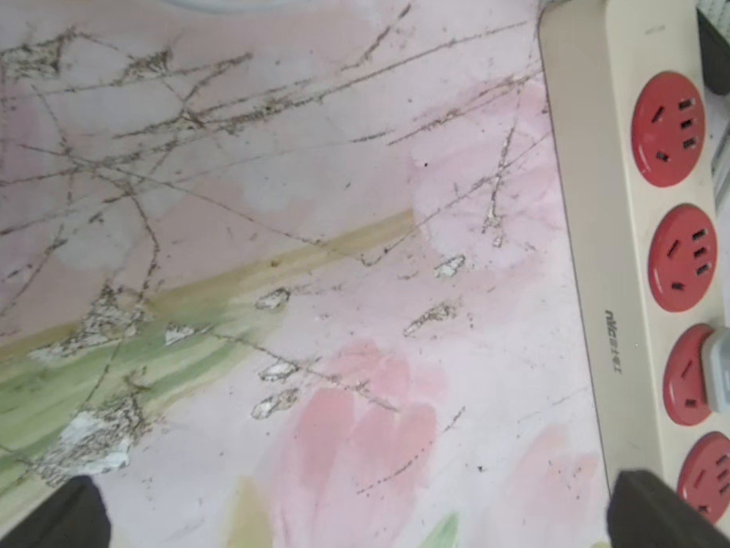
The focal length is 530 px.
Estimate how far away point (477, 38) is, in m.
0.181
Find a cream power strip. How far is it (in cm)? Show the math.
Position in the image: (619, 45)
Edge pixels: (576, 272), (716, 257)
Size in the image = sqrt((716 - 576)^2 + (272 - 257)^2) = 141 px
True size: about 5.0 cm
Distance = focal length * true size / size in the image = 530 * 5.0 / 141 = 18.8 cm
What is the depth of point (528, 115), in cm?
19.4
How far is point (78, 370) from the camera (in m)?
0.136
